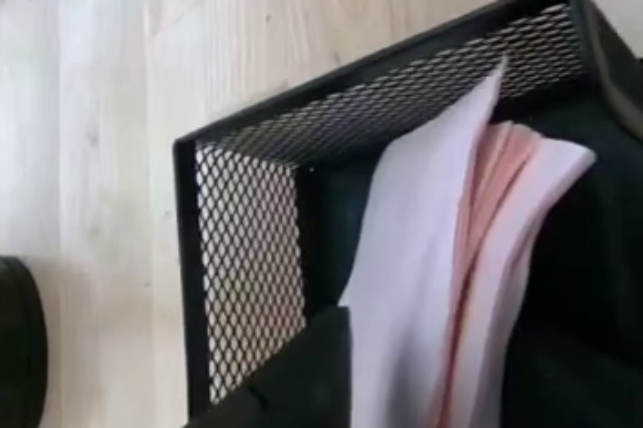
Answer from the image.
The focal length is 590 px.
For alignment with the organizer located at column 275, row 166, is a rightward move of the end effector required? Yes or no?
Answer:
no
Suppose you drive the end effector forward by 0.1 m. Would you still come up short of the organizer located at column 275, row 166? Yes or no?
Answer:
no
